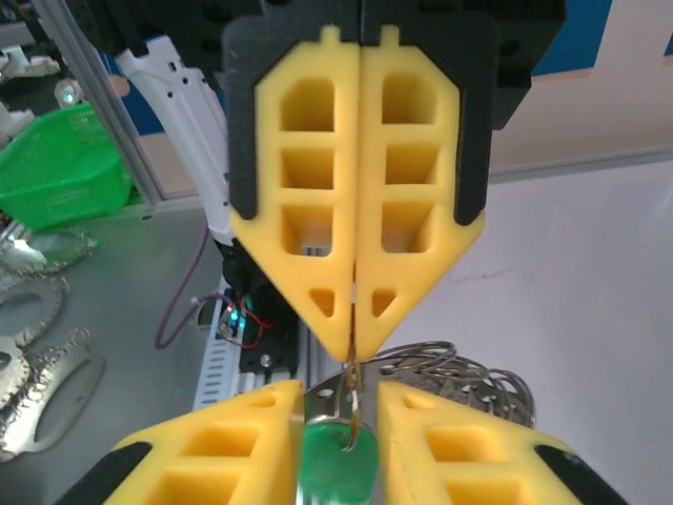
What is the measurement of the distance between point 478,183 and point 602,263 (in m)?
0.557

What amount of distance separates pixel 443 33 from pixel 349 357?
67mm

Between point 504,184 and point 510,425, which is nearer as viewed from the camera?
point 510,425

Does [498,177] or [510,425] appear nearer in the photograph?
[510,425]

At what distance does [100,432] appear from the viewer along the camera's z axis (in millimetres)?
456

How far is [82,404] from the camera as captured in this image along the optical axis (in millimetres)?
486

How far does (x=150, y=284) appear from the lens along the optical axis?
621 mm

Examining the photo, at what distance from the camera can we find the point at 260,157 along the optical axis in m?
0.080

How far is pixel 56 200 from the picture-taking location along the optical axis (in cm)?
71.8

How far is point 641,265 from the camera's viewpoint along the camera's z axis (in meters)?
0.524

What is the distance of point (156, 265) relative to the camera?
65.2 cm

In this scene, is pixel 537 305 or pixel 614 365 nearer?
pixel 614 365

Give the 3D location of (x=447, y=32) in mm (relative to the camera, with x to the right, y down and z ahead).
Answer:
(21, -41, 77)

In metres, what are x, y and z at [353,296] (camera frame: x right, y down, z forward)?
(0.004, 0.009, 0.084)

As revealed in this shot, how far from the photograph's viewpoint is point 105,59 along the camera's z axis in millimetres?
621

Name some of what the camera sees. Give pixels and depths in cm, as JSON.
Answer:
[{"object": "green key", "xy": [339, 463], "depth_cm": 10.9}]

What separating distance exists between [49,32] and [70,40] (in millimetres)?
26

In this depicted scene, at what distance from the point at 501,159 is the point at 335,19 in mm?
781
